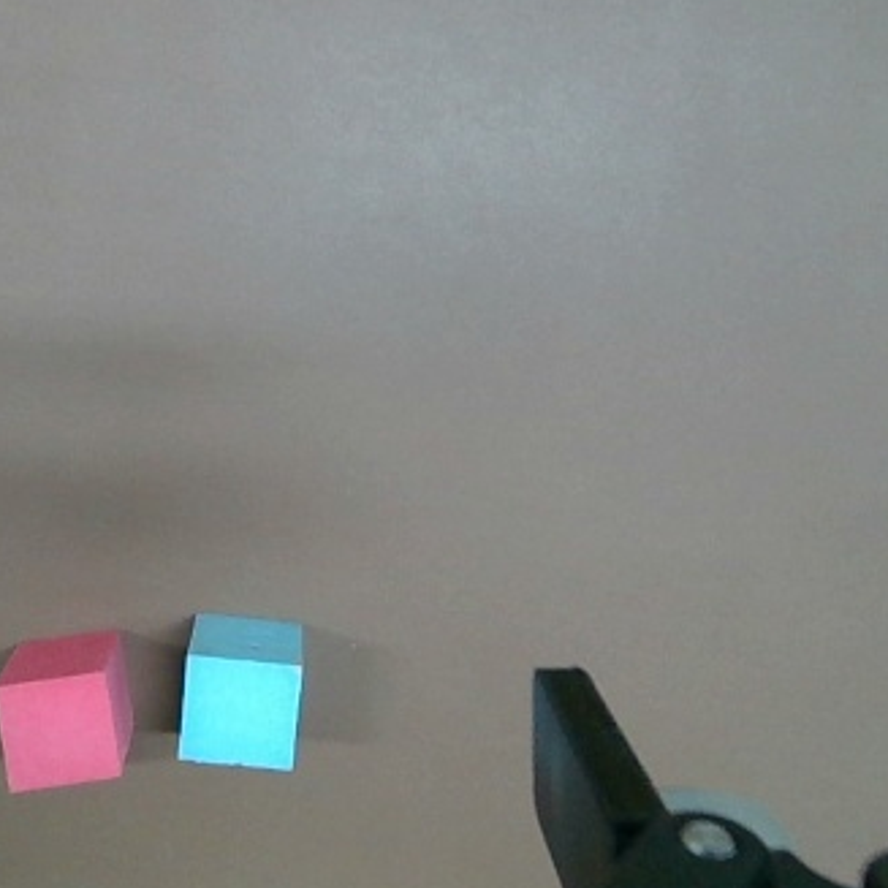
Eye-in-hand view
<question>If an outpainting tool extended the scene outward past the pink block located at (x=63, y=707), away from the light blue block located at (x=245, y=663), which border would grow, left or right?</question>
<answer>left</answer>
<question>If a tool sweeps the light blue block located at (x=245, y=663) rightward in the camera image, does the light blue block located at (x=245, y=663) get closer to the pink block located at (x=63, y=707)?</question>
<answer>no</answer>
